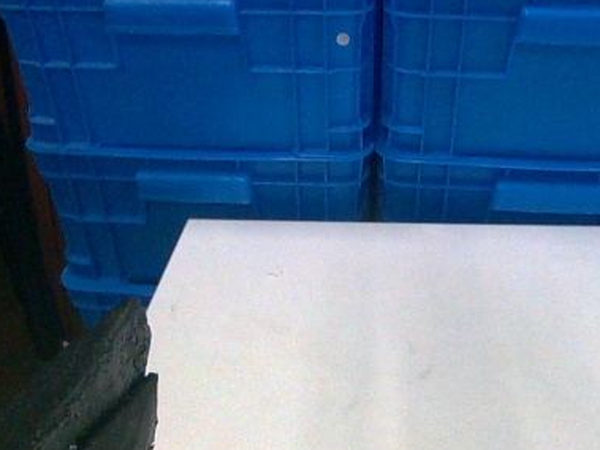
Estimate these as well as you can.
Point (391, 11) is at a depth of 49.0 centimeters.
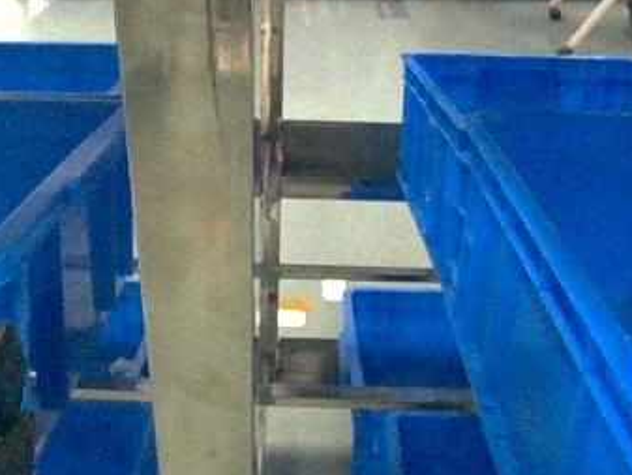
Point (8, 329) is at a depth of 9.5 centimeters.
